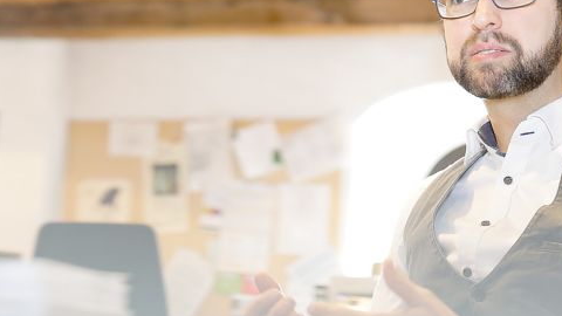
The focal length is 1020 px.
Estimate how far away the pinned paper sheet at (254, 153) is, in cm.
469.1
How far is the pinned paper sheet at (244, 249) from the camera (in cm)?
464.1
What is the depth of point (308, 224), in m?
4.594
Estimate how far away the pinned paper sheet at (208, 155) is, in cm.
475.4
